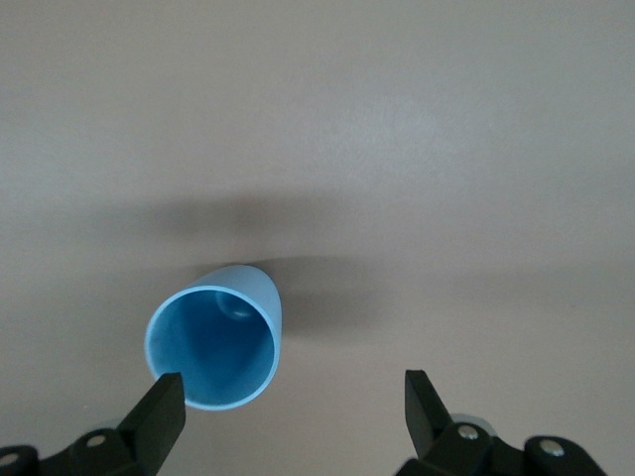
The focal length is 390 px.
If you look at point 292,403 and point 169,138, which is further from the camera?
point 292,403

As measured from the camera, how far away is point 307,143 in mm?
309

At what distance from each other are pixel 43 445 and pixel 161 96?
342 mm

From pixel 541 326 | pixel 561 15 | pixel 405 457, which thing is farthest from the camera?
pixel 405 457

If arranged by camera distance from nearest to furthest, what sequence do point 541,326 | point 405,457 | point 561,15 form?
1. point 561,15
2. point 541,326
3. point 405,457

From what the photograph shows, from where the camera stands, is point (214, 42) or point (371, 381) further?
point (371, 381)

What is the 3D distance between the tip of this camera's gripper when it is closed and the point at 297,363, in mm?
186

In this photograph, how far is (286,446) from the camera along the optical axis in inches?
14.05

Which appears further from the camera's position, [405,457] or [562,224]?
[405,457]

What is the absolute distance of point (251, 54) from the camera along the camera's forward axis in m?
0.298

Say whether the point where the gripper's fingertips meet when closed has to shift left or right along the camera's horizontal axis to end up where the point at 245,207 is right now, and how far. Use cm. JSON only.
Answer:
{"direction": "left", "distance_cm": 5.1}

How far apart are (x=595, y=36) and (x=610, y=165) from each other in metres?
0.100

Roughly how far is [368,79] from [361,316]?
195 millimetres

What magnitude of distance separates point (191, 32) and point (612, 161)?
35.0 centimetres

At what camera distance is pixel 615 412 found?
0.345 meters

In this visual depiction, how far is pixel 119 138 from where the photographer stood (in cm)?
31.1

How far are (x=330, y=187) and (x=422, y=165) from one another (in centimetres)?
7.6

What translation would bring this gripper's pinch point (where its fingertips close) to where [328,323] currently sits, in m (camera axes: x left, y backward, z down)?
(-0.019, -0.172, 0.014)

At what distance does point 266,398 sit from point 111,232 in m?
0.199

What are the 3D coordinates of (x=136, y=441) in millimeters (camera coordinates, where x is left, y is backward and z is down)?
(54, -113, 60)

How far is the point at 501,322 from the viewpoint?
333mm

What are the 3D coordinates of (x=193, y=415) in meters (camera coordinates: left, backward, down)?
(0.116, -0.353, 0.162)

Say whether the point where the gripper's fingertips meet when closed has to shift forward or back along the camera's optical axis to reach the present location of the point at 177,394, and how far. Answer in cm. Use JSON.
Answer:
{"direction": "back", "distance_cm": 2.1}

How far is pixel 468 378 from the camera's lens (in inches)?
13.47

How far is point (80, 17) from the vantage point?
295 millimetres

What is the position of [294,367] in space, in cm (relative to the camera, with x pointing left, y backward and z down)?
(2.3, -34.3, 11.4)

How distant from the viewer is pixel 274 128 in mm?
307
